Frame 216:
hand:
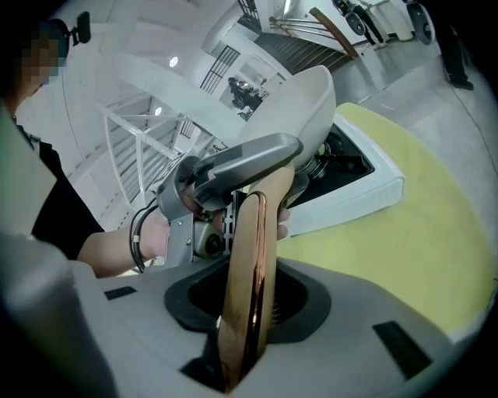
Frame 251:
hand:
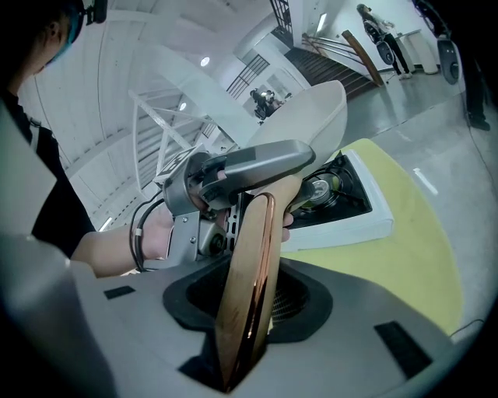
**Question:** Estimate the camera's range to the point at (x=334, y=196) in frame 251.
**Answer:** About 23.6 cm.

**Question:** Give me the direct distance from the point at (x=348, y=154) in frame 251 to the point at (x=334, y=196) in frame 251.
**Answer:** About 15.8 cm.

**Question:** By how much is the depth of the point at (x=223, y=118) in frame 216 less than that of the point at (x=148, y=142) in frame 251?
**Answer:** 17.7 cm.

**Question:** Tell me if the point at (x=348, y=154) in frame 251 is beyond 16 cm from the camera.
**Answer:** Yes.

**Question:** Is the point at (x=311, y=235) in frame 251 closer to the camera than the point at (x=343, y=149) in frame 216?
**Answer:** No.

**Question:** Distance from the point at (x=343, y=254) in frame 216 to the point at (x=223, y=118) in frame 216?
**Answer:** About 126.2 cm.

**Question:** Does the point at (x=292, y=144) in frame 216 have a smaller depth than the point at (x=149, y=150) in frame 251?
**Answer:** Yes.

